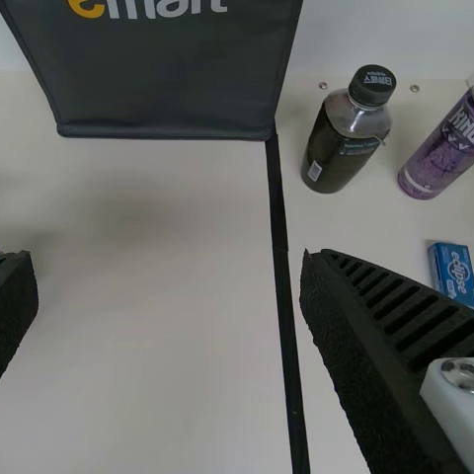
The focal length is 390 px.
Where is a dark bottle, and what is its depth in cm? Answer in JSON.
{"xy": [352, 125], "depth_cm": 39.6}
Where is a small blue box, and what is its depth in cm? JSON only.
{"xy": [450, 266], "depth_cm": 44.7}
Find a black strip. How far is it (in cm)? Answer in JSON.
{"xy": [299, 453], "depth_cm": 38.2}
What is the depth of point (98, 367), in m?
0.413
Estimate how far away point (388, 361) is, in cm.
7.1
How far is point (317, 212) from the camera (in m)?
0.497
